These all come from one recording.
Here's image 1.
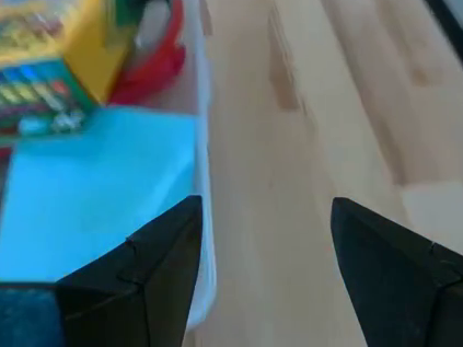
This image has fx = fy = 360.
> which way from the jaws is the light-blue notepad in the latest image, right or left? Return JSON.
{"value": "left"}
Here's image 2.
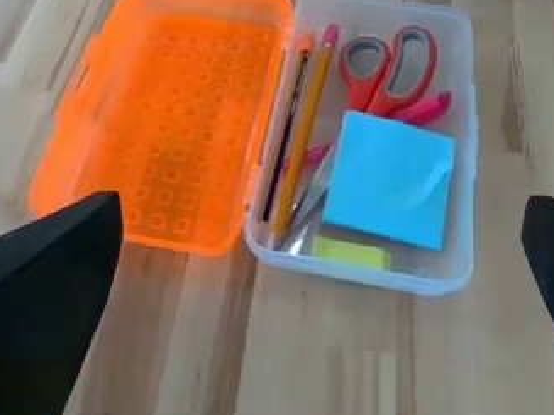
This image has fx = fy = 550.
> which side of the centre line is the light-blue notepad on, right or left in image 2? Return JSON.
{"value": "right"}
